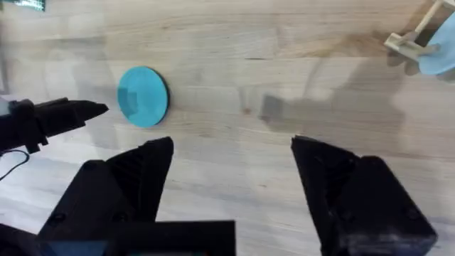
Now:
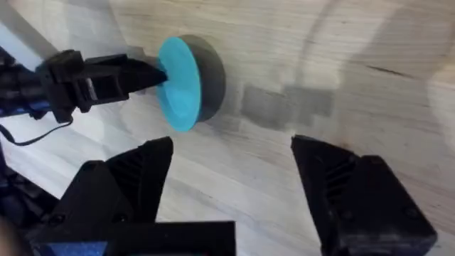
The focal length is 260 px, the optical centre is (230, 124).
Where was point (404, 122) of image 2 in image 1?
[274, 86]
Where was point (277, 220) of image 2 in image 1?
[222, 182]
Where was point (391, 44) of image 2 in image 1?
[254, 44]
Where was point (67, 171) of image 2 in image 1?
[53, 202]
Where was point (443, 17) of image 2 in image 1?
[273, 26]
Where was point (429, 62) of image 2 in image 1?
[274, 50]
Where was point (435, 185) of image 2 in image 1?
[301, 120]
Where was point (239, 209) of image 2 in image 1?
[195, 183]
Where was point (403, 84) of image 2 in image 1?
[266, 65]
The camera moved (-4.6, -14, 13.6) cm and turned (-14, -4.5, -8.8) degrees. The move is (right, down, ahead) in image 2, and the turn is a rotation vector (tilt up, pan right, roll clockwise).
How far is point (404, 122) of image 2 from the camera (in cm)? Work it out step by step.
Match in image 1: (274, 86)
Lens distortion: small
With the camera's turn undone = (274, 86) rotated by (14, 4.5, 8.8) degrees = (310, 26)
Parallax in y = 26 - 122 = -96 px
Pixels from centre = 26 - 124 = -98 px
Depth = (focal length * move down - pixels from centre * move ahead) / parallax = (260 * (-14) - (-98) * 13.6) / (-96) = (-3640 - (-1332.8)) / (-96) = -2307.2 / (-96) = 24.0 cm
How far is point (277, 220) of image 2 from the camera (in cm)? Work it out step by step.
Match in image 1: (222, 182)
Lens distortion: small
With the camera's turn undone = (222, 182) rotated by (14, 4.5, 8.8) degrees = (239, 117)
Parallax in y = 117 - 220 = -103 px
Pixels from centre = 117 - 124 = -7 px
Depth = (focal length * move down - pixels from centre * move ahead) / parallax = (260 * (-14) - (-7) * 13.6) / (-103) = (-3640 - (-95.2)) / (-103) = -3544.8 / (-103) = 34.4 cm
